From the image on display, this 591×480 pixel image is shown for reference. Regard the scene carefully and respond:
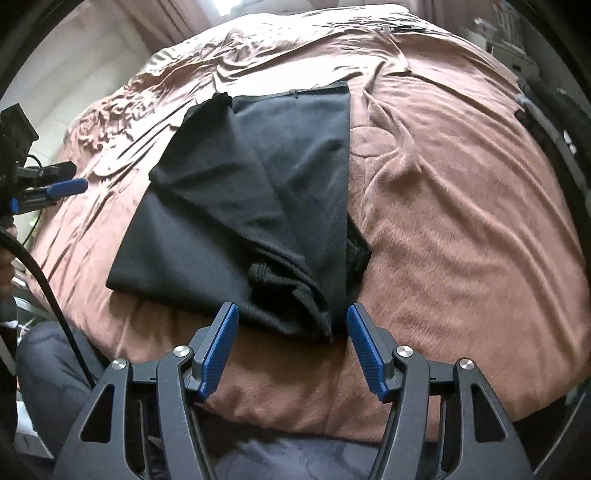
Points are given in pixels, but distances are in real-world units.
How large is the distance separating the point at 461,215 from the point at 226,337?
175 mm

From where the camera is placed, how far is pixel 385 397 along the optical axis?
0.063 meters

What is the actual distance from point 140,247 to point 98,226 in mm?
189

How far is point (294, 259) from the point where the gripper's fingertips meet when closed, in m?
0.039

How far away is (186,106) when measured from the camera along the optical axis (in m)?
0.402

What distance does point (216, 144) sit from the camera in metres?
0.227

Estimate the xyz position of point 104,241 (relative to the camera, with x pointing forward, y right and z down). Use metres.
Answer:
(0.258, -0.276, -0.018)

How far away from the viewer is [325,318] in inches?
5.09

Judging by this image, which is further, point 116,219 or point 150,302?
point 116,219

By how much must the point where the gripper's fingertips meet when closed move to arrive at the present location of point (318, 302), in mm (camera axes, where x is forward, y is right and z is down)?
(6, 14, -7)

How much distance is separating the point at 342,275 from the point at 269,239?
5.7 cm

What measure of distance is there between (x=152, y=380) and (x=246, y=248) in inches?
4.62

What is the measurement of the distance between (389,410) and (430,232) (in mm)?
120

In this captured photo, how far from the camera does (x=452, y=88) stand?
0.202 metres

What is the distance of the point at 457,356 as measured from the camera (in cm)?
10.5

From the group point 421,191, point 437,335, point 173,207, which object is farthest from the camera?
point 173,207

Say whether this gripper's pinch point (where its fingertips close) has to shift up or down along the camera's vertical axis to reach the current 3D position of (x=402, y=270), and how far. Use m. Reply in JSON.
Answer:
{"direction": "up", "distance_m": 0.026}

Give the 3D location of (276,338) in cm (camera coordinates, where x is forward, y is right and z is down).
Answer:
(14.2, -1.0, 5.4)

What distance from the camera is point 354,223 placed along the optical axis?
0.158m

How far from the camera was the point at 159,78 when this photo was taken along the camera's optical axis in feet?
2.134

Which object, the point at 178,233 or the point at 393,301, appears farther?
the point at 178,233

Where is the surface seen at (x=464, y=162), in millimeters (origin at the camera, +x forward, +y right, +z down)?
(156, 155, -82)

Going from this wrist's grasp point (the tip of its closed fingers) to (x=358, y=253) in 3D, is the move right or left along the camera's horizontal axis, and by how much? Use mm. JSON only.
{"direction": "right", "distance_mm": 41}

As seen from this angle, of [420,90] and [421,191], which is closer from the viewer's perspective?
[421,191]

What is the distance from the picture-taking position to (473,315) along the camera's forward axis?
112 millimetres

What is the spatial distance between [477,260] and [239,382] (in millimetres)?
183

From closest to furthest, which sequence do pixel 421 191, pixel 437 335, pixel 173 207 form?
pixel 437 335 < pixel 421 191 < pixel 173 207
